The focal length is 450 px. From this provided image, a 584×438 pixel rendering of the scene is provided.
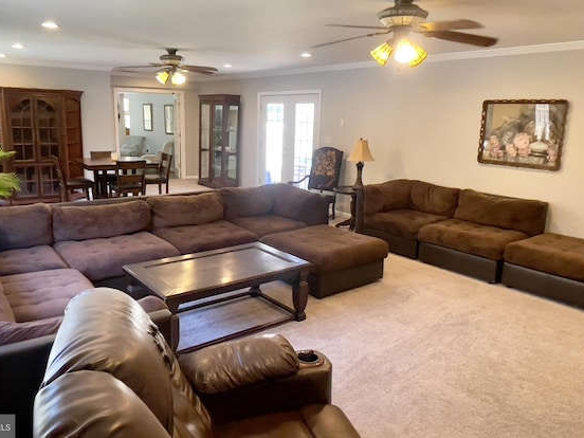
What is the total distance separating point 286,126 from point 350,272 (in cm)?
447

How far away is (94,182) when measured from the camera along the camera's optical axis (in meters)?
6.82

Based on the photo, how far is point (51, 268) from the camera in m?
3.25

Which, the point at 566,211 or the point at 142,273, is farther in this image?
the point at 566,211

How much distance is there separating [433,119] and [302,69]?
8.46 feet

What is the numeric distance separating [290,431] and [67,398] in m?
0.90

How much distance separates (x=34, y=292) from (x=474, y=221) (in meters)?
4.36

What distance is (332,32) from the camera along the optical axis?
4.21 m

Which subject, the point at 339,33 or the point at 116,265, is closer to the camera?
the point at 116,265

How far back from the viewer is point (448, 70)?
5.52 meters

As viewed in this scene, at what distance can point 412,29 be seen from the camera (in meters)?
3.01

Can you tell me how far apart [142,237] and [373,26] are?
8.77 ft

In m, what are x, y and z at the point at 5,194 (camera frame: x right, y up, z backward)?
(-3.06, 0.27, -4.72)

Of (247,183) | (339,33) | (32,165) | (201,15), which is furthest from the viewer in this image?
(247,183)

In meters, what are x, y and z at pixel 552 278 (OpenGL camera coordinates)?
(2.32, -0.53, -4.03)

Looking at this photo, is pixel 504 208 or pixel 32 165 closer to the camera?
pixel 504 208

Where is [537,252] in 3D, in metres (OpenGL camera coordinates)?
(2.24, -0.30, -4.13)

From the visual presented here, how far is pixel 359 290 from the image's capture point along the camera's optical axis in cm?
417

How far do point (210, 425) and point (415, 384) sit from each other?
1.66 meters

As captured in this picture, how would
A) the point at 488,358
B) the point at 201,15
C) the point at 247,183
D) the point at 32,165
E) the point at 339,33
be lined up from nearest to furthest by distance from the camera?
the point at 488,358, the point at 201,15, the point at 339,33, the point at 32,165, the point at 247,183

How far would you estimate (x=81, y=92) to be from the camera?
7627mm

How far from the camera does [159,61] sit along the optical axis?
6770 mm

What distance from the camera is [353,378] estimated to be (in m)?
2.76
